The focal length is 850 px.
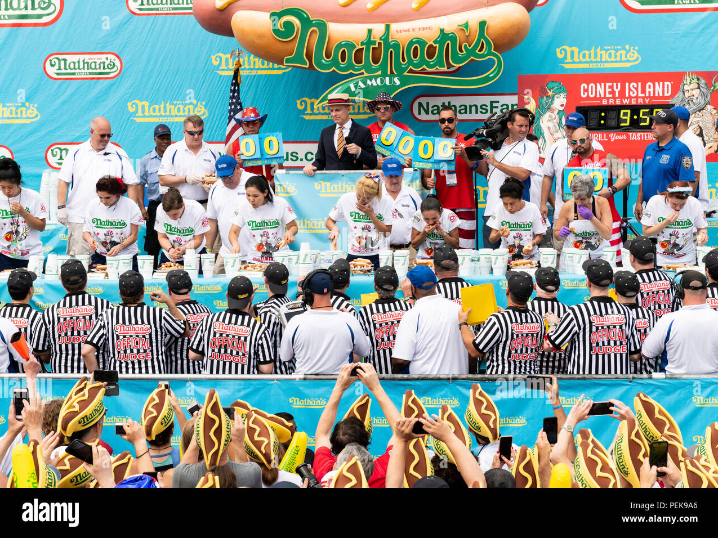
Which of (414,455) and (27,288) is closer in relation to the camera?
(414,455)

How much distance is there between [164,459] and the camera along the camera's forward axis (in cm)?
470

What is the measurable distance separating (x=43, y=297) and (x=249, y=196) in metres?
2.12

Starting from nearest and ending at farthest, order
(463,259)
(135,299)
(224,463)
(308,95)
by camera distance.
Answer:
(224,463), (135,299), (463,259), (308,95)

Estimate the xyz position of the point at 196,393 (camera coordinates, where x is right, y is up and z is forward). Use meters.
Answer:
(-1.02, -0.78, 5.36)

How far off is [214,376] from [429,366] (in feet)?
5.25

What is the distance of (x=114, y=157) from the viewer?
9768mm

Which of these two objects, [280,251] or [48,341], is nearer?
[48,341]

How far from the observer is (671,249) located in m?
8.12

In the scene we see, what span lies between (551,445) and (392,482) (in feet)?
3.14

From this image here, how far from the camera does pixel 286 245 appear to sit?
843 cm

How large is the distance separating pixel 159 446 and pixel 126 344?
5.74 ft

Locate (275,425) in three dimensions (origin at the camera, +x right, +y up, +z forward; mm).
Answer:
(-416, -783, 4266)

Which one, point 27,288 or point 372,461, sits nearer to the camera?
point 372,461

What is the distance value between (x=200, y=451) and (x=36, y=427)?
2.59 feet

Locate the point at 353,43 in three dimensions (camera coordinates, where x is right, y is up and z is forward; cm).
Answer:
(-7, 285, 1079)

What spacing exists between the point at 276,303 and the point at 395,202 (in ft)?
8.63

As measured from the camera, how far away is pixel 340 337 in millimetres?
5891

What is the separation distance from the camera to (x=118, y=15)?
11550mm

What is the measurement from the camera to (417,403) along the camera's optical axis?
13.9ft

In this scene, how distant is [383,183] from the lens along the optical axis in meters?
9.00

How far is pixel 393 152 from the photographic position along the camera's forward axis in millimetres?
9554

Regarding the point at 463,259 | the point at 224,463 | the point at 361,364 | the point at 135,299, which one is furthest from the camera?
the point at 463,259
